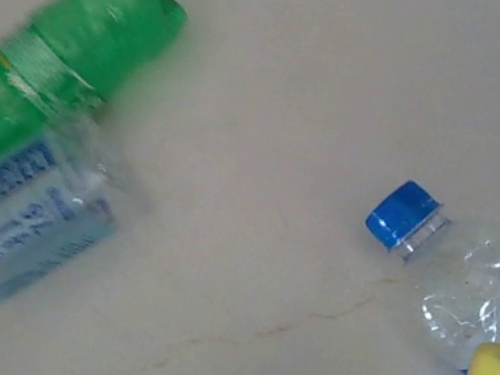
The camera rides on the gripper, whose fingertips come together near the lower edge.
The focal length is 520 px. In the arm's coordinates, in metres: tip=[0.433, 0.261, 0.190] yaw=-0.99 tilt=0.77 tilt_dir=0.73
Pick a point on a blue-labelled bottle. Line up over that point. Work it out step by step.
Blue-labelled bottle: at (483, 287)
Spot straight below the gripper: (265, 348)
Offset right in the picture ≈ 0.089 m
Offset up in the picture ≈ 0.026 m
Picture right, in the arm's axes = (cos(yaw), sin(yaw)) = (cos(-0.99), sin(-0.99)) = (0.549, -0.836)
Picture up, in the arm's axes = (-sin(yaw), cos(yaw)) = (0.836, 0.549)
Move = offset right * picture right + offset up * picture up = 0.089 * (0.549, -0.836) + 0.026 * (0.836, 0.549) = (0.071, -0.060) m
Target = tip + move = (0.433, 0.261) + (0.071, -0.060) = (0.504, 0.201) m
Length of the move = sqrt(0.071^2 + (-0.060)^2) = 0.093 m
Lined up before moving (within 0.02 m)? 0.093 >= 0.02, so no
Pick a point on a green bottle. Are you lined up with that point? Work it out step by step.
Green bottle: at (81, 42)
Spot straight below the gripper: (265, 348)
Offset right in the picture ≈ -0.086 m
Offset up in the picture ≈ 0.145 m
Picture right, in the arm's axes = (cos(yaw), sin(yaw)) = (cos(-0.99), sin(-0.99)) = (0.549, -0.836)
Picture up, in the arm's axes = (-sin(yaw), cos(yaw)) = (0.836, 0.549)
Move = offset right * picture right + offset up * picture up = -0.086 * (0.549, -0.836) + 0.145 * (0.836, 0.549) = (0.074, 0.152) m
Target = tip + move = (0.433, 0.261) + (0.074, 0.152) = (0.507, 0.413) m
Length of the move = sqrt(0.074^2 + 0.152^2) = 0.169 m
Lined up (within 0.02 m)? 0.169 >= 0.02, so no
